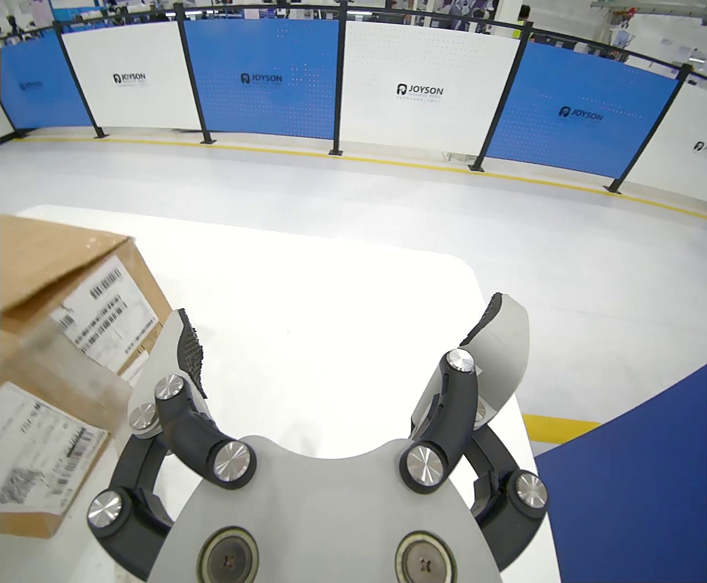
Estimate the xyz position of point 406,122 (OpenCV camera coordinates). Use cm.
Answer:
(70.6, -157.4, 239.4)

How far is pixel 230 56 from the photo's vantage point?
7.429 ft

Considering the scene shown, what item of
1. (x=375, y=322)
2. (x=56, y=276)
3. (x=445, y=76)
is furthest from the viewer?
(x=445, y=76)

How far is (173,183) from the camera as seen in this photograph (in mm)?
2113

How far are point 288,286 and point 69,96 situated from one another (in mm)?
4071

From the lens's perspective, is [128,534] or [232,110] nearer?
[128,534]

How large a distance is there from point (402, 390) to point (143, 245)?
1.696ft

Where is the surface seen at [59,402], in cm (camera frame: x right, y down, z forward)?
(-23.2, 9.5, 22.6)

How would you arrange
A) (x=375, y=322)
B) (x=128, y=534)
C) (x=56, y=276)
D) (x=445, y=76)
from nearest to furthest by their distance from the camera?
1. (x=128, y=534)
2. (x=56, y=276)
3. (x=375, y=322)
4. (x=445, y=76)

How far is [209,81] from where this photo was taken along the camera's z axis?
2.428m

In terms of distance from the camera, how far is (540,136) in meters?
2.249

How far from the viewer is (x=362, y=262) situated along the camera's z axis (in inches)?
19.42

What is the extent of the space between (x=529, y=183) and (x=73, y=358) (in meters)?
3.340

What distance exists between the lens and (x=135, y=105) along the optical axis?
2667 millimetres

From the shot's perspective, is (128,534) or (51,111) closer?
(128,534)

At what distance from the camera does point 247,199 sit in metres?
1.965

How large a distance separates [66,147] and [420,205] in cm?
355.5

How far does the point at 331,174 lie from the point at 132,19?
226.1 centimetres

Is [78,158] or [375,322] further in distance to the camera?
[78,158]

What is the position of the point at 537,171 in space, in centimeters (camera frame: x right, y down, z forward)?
(223.5, -129.0, 267.8)

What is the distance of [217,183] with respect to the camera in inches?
84.24

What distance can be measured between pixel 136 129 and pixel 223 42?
5.001 feet

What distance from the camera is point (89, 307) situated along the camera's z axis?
0.775 ft
